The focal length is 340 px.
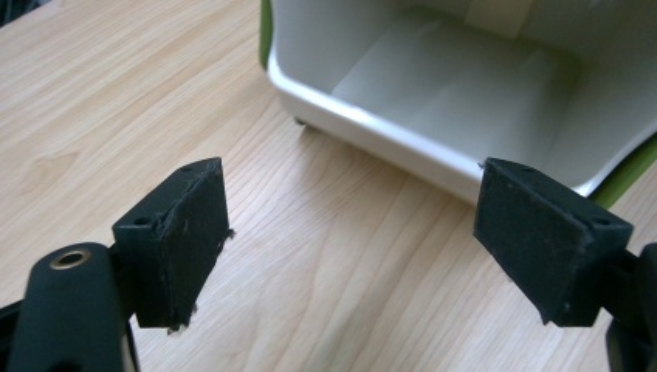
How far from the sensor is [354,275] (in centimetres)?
16.8

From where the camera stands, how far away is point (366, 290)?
0.17 meters

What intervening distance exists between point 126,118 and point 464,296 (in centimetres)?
23.6

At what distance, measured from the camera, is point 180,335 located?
6.35 inches

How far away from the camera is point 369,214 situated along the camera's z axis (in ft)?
0.60

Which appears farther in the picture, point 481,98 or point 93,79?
point 93,79

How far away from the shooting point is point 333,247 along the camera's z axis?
0.18m

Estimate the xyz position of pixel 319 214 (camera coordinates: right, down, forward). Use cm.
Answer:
(-0.5, 1.6, 18.5)

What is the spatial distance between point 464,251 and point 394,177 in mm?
54

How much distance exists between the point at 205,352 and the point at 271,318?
3.4 centimetres

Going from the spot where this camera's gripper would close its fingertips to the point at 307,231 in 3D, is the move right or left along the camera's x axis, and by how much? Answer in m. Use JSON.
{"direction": "left", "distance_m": 0.021}

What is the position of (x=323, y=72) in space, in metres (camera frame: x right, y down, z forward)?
(-0.003, -0.069, 0.203)

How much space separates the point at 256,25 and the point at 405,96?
0.448 feet

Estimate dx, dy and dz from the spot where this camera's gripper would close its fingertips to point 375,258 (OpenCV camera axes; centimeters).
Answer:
(1.4, 3.5, 6.0)

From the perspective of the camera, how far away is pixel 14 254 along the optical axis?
7.39 inches

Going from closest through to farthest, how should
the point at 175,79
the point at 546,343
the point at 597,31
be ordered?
the point at 546,343 < the point at 597,31 < the point at 175,79

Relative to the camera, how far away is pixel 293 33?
167 mm

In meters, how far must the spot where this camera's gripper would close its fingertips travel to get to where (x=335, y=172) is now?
0.09

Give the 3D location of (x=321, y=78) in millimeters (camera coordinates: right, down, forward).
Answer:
(-4, -65, 203)

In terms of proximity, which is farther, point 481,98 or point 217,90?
point 217,90

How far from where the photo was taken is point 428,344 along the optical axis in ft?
0.50

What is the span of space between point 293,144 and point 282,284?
8.4cm

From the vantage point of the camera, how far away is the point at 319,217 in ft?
0.60

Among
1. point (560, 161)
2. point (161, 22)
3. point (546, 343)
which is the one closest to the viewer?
point (546, 343)

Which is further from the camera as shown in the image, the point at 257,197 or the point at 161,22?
the point at 161,22

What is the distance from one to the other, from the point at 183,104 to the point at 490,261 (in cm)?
21.3

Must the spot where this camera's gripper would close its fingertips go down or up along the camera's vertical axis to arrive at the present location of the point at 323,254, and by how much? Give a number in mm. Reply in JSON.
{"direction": "down", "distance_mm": 34}
